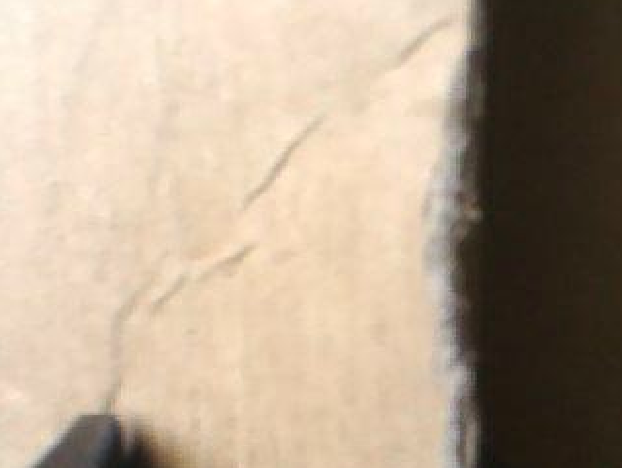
Please compute the straight-line distance between the spot at (143, 459) and the spot at (77, 421). (Unit: centimetres) Tell me briefly.
Between the spot at (143, 459) and the spot at (77, 421), the distance is 0.9 cm.
Please compute the straight-line distance between the spot at (108, 402) and the spot at (44, 431). (Unit: centimetres) Tell me briefly.
Between the spot at (108, 402) and the spot at (44, 431), the distance is 1.7 cm.
What's the camera depth reading for the spot at (44, 431), in centimetres? Tell me briefly.
The spot at (44, 431) appears at a camera distance of 12.3 cm.
For this image, is the spot at (143, 459) less than 6 cm away from the camera? (yes/no)
No.
What's the depth of the spot at (77, 421) in this frame, in centimetres? Tell me briefly.
The z-distance from the camera to the spot at (77, 421) is 11.0 cm.
How far away from the viewer does the spot at (108, 402) sit, in centimetres? Tell me briefly.
The spot at (108, 402) has a depth from the camera of 11.2 cm.
